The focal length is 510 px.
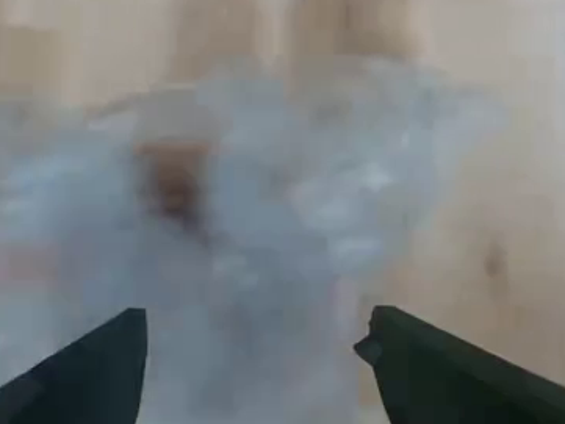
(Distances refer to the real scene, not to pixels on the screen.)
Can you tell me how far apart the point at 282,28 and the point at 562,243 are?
188mm

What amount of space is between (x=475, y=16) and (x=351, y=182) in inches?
4.87

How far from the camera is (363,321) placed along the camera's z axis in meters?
0.26

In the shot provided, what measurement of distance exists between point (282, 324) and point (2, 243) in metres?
0.14

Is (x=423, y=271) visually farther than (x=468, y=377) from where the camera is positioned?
Yes

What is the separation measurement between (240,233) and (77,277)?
82 mm

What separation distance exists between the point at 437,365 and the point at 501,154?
0.777ft

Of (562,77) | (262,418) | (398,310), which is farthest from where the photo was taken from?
(562,77)

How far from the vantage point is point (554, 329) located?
28.1 cm

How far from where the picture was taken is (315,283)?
256mm

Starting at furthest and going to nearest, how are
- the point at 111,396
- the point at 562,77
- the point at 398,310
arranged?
the point at 562,77 → the point at 398,310 → the point at 111,396

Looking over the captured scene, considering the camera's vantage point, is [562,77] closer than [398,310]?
No

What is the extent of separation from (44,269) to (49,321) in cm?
2.4

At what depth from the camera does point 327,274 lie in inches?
10.19

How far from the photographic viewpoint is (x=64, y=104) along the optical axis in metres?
0.24

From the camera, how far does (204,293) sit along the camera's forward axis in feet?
0.79

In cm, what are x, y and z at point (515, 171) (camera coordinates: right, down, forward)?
(12.3, -2.1, 29.4)

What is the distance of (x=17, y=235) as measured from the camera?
0.733 feet

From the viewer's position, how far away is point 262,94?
269 mm

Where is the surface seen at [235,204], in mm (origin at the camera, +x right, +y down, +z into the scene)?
(-24, -4, 254)

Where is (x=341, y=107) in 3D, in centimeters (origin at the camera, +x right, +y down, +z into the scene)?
(3.0, -5.5, 27.8)

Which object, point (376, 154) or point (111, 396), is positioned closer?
point (111, 396)

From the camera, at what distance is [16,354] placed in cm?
21.3
